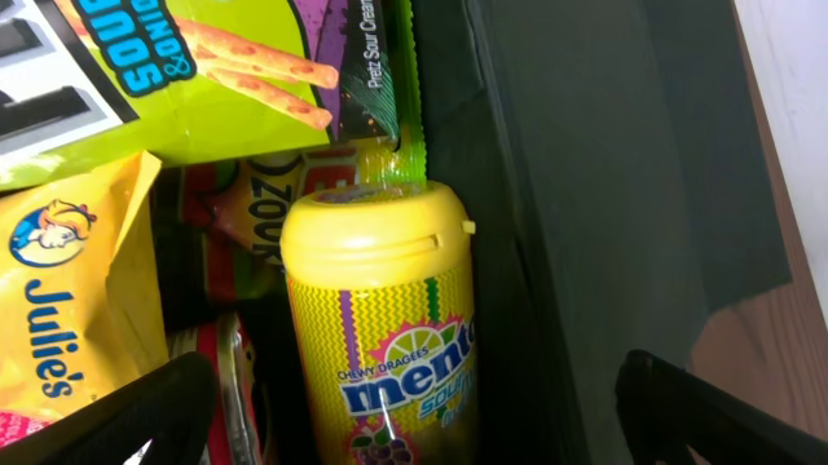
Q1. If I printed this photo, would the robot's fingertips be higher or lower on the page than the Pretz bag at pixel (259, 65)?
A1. lower

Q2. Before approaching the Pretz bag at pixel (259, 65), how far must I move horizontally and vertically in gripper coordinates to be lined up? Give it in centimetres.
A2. 3.5 left, 6.6 up

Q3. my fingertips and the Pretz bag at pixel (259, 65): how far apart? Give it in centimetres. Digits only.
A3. 8.1

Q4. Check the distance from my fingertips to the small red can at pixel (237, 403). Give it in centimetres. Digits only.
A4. 4.5

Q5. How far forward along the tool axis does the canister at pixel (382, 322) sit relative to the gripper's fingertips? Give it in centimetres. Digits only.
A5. 1.8

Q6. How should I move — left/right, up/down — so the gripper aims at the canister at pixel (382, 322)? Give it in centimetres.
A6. 0.7 left, 0.4 up

